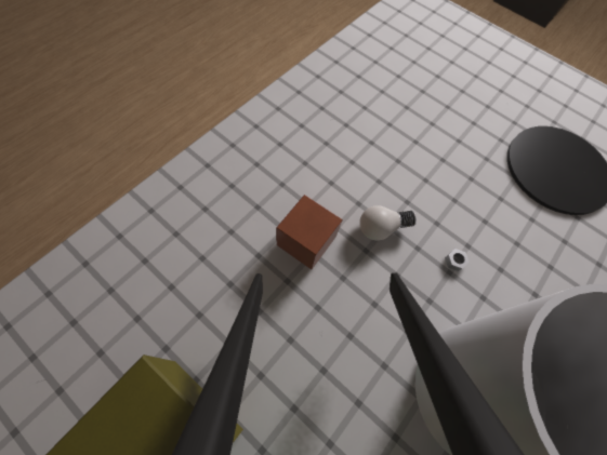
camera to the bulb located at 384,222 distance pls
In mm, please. ~229 millimeters.
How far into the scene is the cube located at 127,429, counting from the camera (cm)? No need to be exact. ~14 centimeters.
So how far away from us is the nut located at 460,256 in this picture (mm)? ~244 millimeters.
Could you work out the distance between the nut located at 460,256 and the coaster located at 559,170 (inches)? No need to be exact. ~5 inches.
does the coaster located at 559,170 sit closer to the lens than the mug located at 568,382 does Nope.
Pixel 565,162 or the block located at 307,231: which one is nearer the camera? The block located at 307,231.
